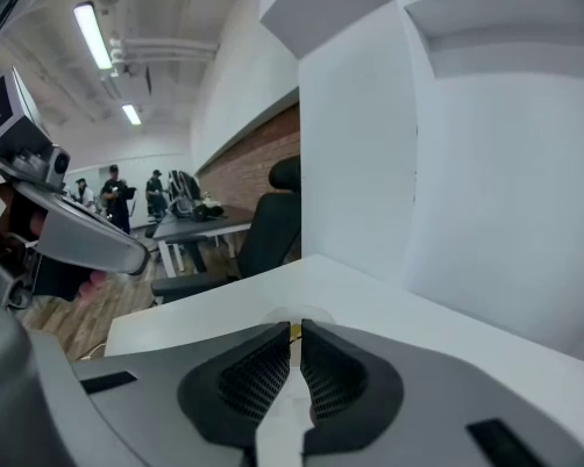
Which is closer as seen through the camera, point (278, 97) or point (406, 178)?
point (406, 178)

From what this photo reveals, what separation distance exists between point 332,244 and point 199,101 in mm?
3643

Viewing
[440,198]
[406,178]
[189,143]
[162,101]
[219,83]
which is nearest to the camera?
[406,178]

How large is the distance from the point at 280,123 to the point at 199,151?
2664 mm

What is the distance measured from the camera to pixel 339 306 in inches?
13.32

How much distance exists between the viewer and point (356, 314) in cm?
31.1

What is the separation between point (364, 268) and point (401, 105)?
0.405m

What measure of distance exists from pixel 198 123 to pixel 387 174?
3.670 meters

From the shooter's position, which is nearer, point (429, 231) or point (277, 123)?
point (429, 231)

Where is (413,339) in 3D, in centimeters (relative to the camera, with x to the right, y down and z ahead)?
(20.2, 17.8, 23.2)

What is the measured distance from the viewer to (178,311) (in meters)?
0.308

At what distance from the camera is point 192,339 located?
24.8cm

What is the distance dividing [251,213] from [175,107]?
4.008m

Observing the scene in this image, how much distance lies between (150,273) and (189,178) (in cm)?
148.7

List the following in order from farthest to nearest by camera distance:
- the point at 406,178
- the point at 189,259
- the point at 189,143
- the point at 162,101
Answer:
the point at 189,143
the point at 162,101
the point at 189,259
the point at 406,178

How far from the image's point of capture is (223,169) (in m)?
2.072

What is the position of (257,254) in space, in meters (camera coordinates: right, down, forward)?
(-0.173, 0.109, 0.876)

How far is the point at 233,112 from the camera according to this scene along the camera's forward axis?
1.206 meters

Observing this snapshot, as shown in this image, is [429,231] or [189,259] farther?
[189,259]

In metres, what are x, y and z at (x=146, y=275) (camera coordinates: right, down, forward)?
(-1.854, 0.542, 1.842)

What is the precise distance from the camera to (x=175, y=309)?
313mm

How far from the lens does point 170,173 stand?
123.3cm

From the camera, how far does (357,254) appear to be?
1.536 feet
